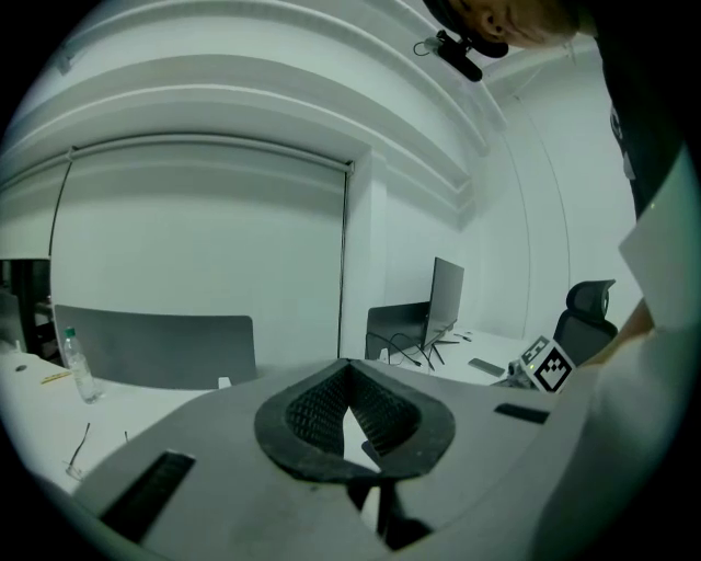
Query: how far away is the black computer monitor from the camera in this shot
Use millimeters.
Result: Judging by eye, the black computer monitor is 689 millimetres from the camera.
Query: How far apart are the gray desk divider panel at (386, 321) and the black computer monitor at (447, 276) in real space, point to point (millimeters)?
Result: The distance from the gray desk divider panel at (386, 321) to the black computer monitor at (447, 276) is 348 millimetres.
